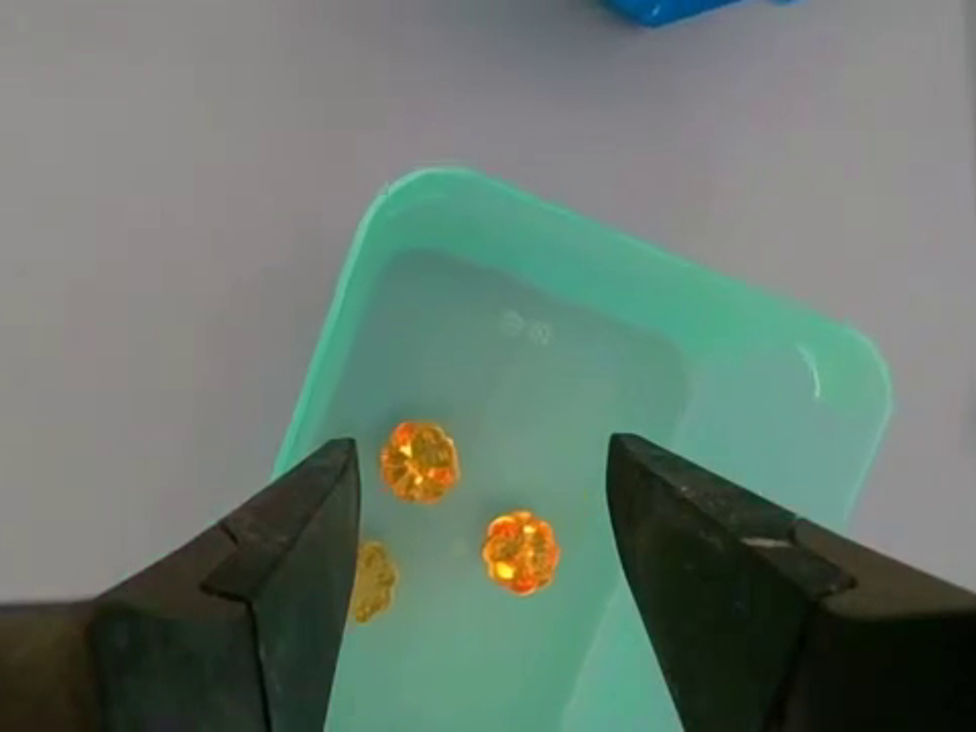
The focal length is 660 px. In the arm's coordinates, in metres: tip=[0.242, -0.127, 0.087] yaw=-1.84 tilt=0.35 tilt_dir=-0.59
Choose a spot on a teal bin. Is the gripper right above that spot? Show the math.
Teal bin: pixel (747, 430)
Where the gripper would land: (423, 424)
Error right in the image: about 0.093 m
Error up in the image: about -0.001 m
Image right, in the arm's axes = (cos(yaw), sin(yaw)) = (cos(-1.84), sin(-1.84)) = (-0.266, -0.964)
Image up, in the arm's axes = (-sin(yaw), cos(yaw)) = (0.964, -0.266)
Move = error right * image right + error up * image up = 0.093 * (-0.266, -0.964) + (-0.001) * (0.964, -0.266) = (-0.026, -0.089) m
Target = tip + move = (0.242, -0.127) + (-0.026, -0.089) = (0.216, -0.216) m
Length of the move = sqrt((-0.026)^2 + (-0.089)^2) = 0.093 m
Lined up (within 0.02 m)? 0.093 >= 0.02, so no
